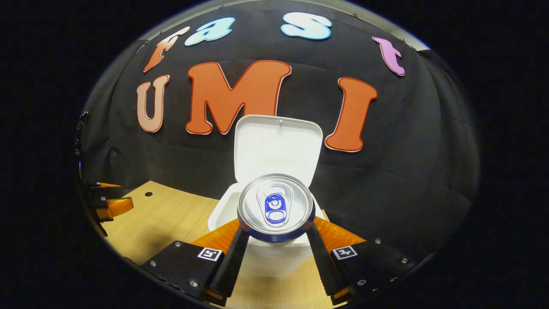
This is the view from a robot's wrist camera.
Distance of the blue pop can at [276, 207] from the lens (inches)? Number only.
3.8

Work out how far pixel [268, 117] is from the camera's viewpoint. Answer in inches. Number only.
10.4

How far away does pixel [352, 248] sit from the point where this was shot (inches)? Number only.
2.4

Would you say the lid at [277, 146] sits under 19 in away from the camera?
yes

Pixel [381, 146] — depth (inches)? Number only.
16.7

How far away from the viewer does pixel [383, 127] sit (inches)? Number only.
15.1

